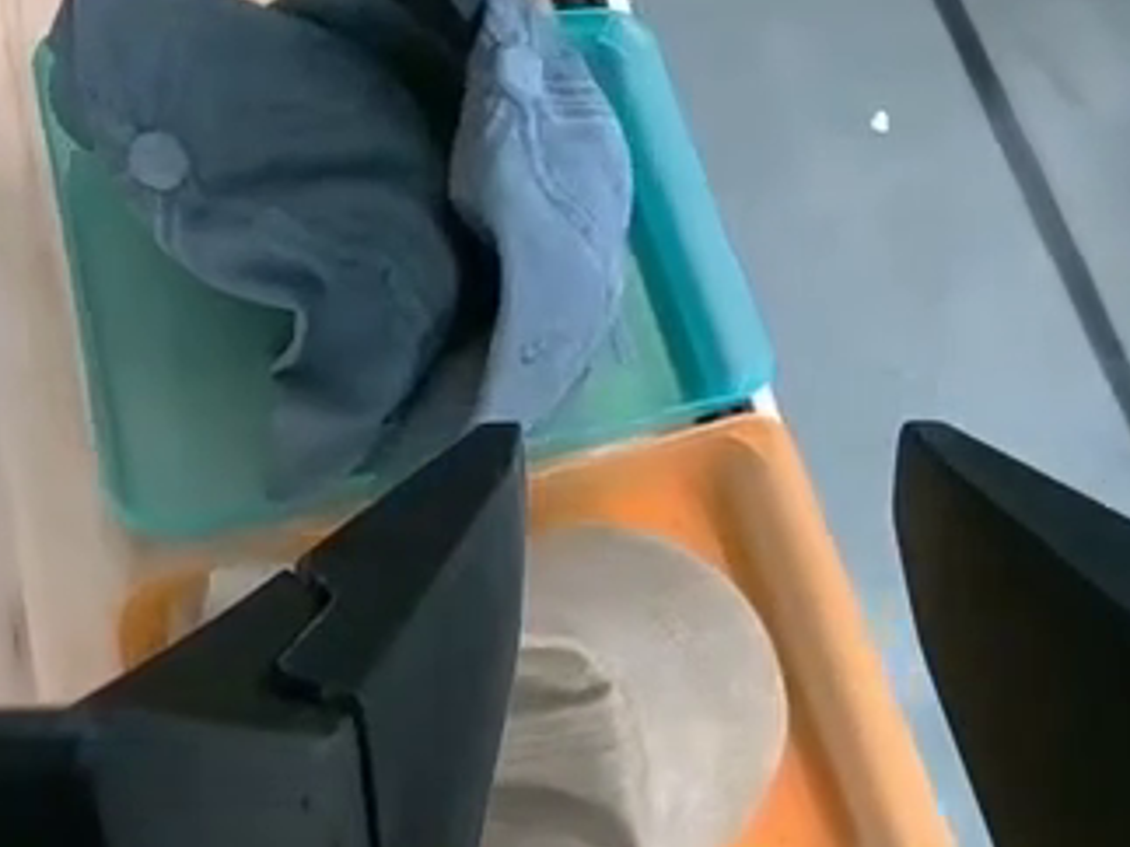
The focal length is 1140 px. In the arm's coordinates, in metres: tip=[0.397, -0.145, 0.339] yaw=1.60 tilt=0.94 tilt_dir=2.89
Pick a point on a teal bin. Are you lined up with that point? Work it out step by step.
Teal bin: pixel (673, 239)
Where the gripper would land, going straight down: (291, 801)
Gap right in the image ≈ 0.130 m
Gap up in the image ≈ 0.232 m
Image right, in the arm's axes = (cos(yaw), sin(yaw)) = (cos(1.60), sin(1.60)) = (-0.029, 1.000)
Image up, in the arm's axes = (-sin(yaw), cos(yaw)) = (-1.000, -0.029)
Move = gap right * image right + gap up * image up = 0.130 * (-0.029, 1.000) + 0.232 * (-1.000, -0.029) = (-0.236, 0.123) m
Target = tip + move = (0.397, -0.145) + (-0.236, 0.123) = (0.161, -0.022) m
Length of the move = sqrt((-0.236)^2 + 0.123^2) = 0.266 m
Lined up (within 0.02 m)? 0.266 >= 0.02, so no
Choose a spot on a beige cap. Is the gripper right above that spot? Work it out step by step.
Beige cap: pixel (638, 687)
Where the gripper would land, going straight down: (291, 801)
Gap right in the image ≈ 0.101 m
Gap up in the image ≈ 0.034 m
Image right, in the arm's axes = (cos(yaw), sin(yaw)) = (cos(1.60), sin(1.60)) = (-0.029, 1.000)
Image up, in the arm's axes = (-sin(yaw), cos(yaw)) = (-1.000, -0.029)
Move = gap right * image right + gap up * image up = 0.101 * (-0.029, 1.000) + 0.034 * (-1.000, -0.029) = (-0.037, 0.100) m
Target = tip + move = (0.397, -0.145) + (-0.037, 0.100) = (0.360, -0.045) m
Length of the move = sqrt((-0.037)^2 + 0.100^2) = 0.107 m
Lined up (within 0.02 m)? 0.107 >= 0.02, so no
